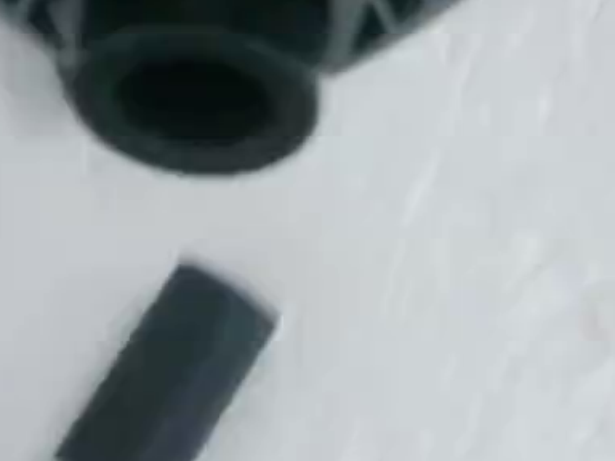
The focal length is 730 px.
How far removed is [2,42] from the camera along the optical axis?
24.1cm

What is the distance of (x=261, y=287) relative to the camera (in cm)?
25.3

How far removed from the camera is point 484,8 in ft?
0.746

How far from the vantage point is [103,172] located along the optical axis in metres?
0.247

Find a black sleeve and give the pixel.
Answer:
(199, 44)
